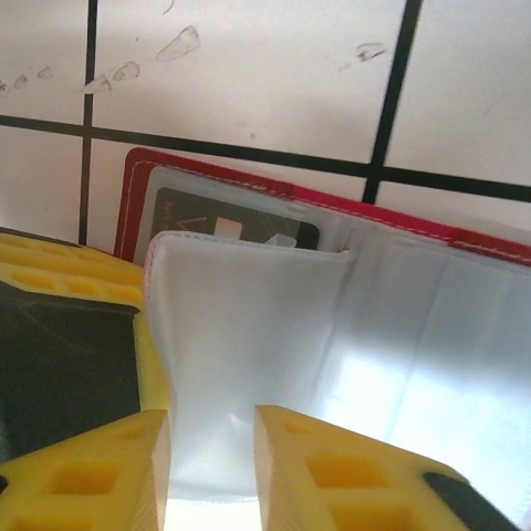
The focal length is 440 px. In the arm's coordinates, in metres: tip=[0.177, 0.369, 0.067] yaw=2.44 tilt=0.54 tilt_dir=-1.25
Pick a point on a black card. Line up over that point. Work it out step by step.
Black card: pixel (181, 210)
Going straight down, the gripper lands at: (267, 369)
Error right in the image ≈ -0.036 m
Error up in the image ≈ 0.043 m
Image right, in the arm's axes = (cos(yaw), sin(yaw)) = (cos(2.44), sin(2.44)) = (-0.764, 0.645)
Image up, in the arm's axes = (-sin(yaw), cos(yaw)) = (-0.645, -0.764)
Move = error right × image right + error up × image up = -0.036 × (-0.764, 0.645) + 0.043 × (-0.645, -0.764) = (0.000, -0.056) m
Goal = tip + move = (0.177, 0.369) + (0.000, -0.056) = (0.177, 0.313) m
Distance to move = √(0.000² + (-0.056)²) = 0.056 m
Already lined up (within 0.02 m)? 0.056 ≥ 0.02, so no
